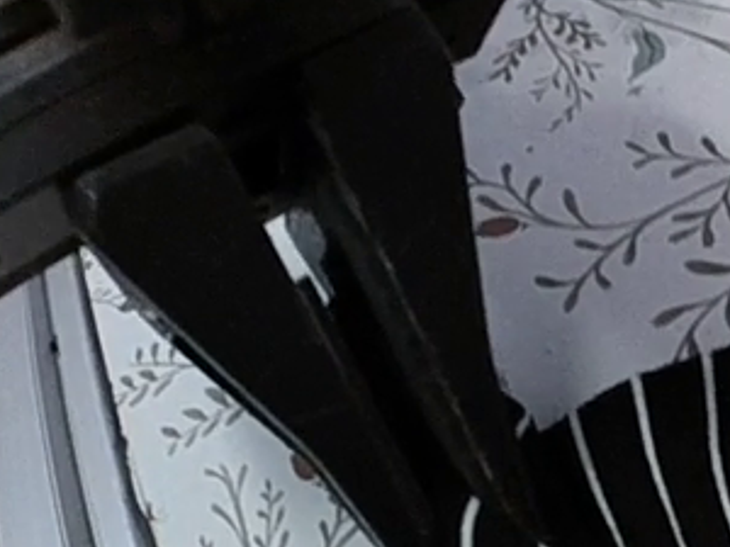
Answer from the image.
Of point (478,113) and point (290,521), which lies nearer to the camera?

point (290,521)

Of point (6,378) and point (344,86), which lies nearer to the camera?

point (344,86)

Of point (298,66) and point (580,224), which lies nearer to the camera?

point (298,66)

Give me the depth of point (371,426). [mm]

104 millimeters

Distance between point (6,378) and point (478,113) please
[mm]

155 millimeters

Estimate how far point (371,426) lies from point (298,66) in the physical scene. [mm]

46 millimeters

